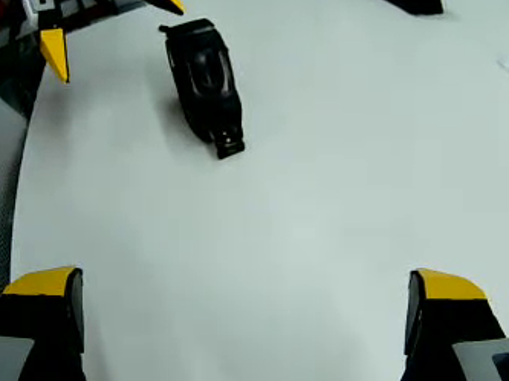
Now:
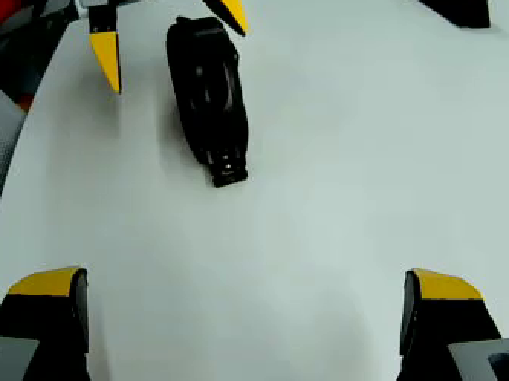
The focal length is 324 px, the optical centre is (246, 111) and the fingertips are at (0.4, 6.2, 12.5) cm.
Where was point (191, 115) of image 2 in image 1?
[192, 99]
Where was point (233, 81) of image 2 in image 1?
[227, 69]
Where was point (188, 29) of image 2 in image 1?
[186, 28]
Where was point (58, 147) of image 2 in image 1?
[67, 146]
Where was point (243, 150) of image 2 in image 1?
[239, 126]
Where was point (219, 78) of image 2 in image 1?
[217, 66]
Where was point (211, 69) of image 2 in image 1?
[211, 57]
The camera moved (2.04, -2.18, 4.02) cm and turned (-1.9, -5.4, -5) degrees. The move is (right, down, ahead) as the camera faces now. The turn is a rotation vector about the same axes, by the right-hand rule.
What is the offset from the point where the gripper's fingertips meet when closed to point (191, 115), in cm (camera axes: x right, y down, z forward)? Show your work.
Same point in image 1: (192, 99)
Lens distortion: small
Corrected for the turn = (192, 99) rotated by (1.9, 5.4, 5) degrees = (225, 85)
Shift in x = 225 - 191 = 34 px
Pixels from centre = 225 - 246 = -21 px
Depth = (focal length × move right - pixels from centre × move ahead) / shift = (324 × 2.04 - (-21) × 4.02) / 34 = (660.96 - (-84.42)) / 34 = 745.38 / 34 = 21.9 cm
Right of the camera = (x - centre x) × depth / focal length = (191 - 246) × 21.9 / 324 = -3.7 cm
Down from the camera = (y - centre y) × depth / focal length = (115 - 111) × 21.9 / 324 = 0.3 cm
Offset = (right, down, depth) - fingertips = (-3.7, 0.3, 21.9) - (0.4, 6.2, 12.5) = (-4.1, -5.9, 9.4) cm
Would closing now pinch that exact spot? no
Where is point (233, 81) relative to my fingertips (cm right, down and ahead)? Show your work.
Same point in image 1: (227, 69)
Lens distortion: small
Corrected for the turn = (227, 69) rotated by (1.9, 5.4, 5) degrees = (262, 58)
Shift in x = 262 - 233 = 29 px
Pixels from centre = 262 - 246 = 16 px
Depth = (focal length × move right - pixels from centre × move ahead) / shift = (324 × 2.04 - 16 × 4.02) / 29 = (660.96 - 64.32) / 29 = 596.64 / 29 = 20.6 cm
Right of the camera = (x - centre x) × depth / focal length = (233 - 246) × 20.6 / 324 = -0.8 cm
Down from the camera = (y - centre y) × depth / focal length = (81 - 111) × 20.6 / 324 = -1.9 cm
Offset = (right, down, depth) - fingertips = (-0.8, -1.9, 20.6) - (0.4, 6.2, 12.5) = (-1.2, -8.1, 8.1) cm
Would closing now pinch that exact spot? no
